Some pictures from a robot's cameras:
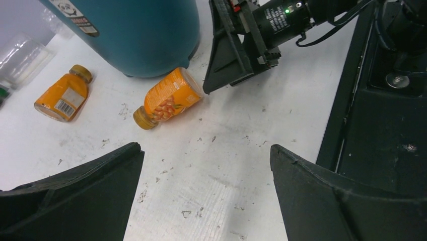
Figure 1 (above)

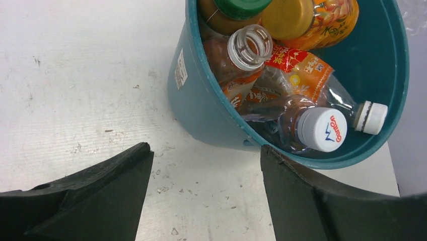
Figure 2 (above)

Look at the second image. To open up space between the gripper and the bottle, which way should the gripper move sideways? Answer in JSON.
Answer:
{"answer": "left"}
